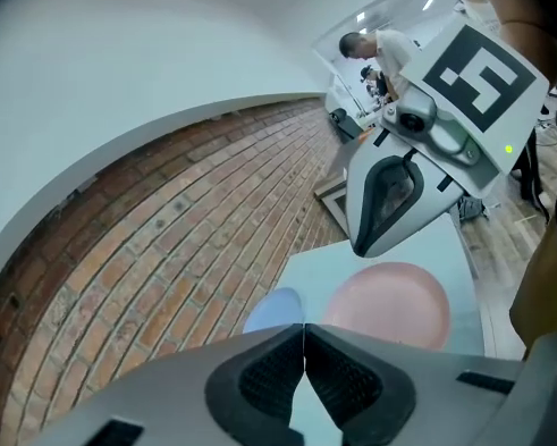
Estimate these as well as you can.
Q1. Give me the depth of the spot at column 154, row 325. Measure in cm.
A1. about 38.7 centimetres

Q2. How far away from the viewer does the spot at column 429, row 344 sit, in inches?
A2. about 7.1 inches

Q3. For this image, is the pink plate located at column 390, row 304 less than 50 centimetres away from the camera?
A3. yes

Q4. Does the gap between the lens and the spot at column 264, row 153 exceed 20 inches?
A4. yes

